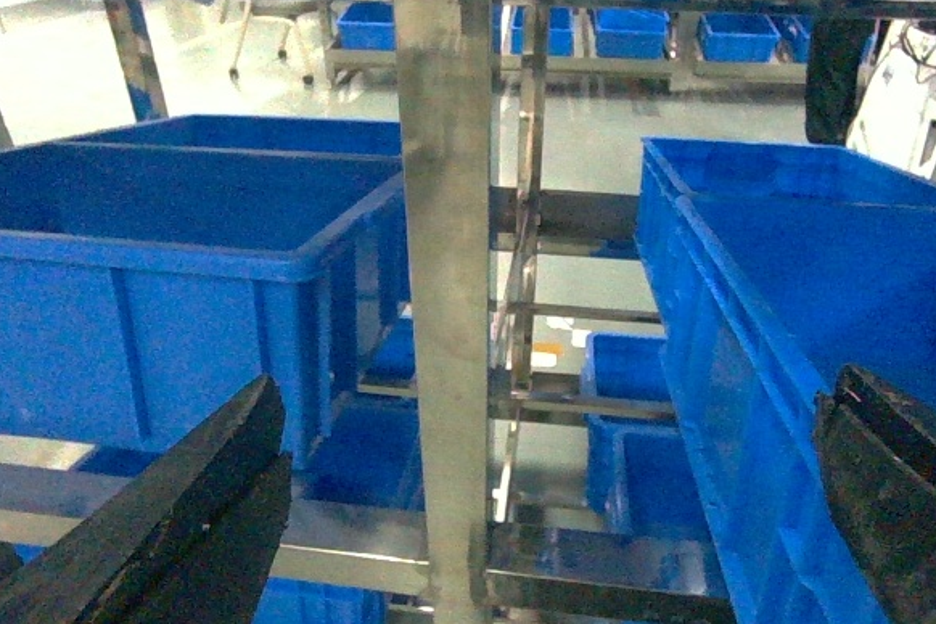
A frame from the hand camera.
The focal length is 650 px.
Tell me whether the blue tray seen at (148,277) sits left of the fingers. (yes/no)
Yes.
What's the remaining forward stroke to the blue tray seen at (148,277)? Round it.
Approximately 0.29m.
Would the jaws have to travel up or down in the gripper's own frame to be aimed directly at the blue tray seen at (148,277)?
Down.
